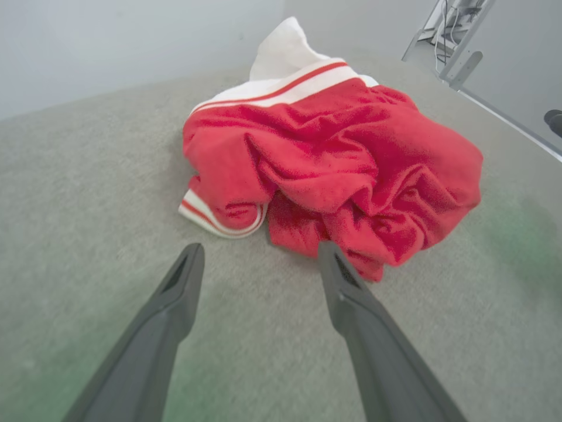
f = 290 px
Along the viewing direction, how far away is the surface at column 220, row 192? 0.142 meters
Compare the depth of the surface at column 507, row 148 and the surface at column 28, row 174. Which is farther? The surface at column 507, row 148
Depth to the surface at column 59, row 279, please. 0.132 meters
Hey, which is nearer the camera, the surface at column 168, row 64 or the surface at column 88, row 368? The surface at column 88, row 368
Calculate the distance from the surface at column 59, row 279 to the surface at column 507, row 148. 0.459 meters
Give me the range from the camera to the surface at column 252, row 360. 0.132 meters
